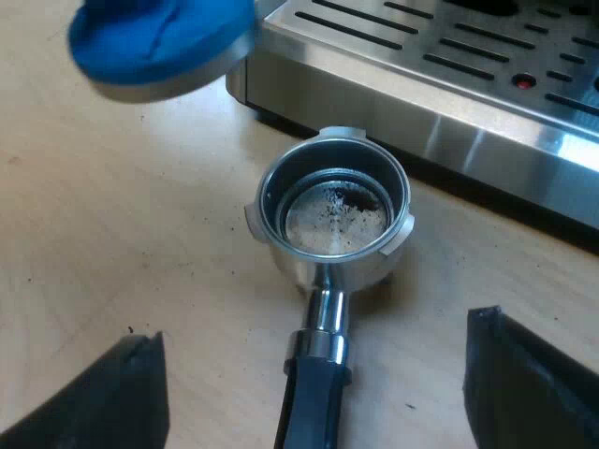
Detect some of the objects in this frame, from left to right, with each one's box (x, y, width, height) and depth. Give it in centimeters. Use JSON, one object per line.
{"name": "stainless steel espresso machine", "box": [226, 0, 373, 229], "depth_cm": 26.0}
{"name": "metal portafilter", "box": [245, 127, 169, 322], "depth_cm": 24.1}

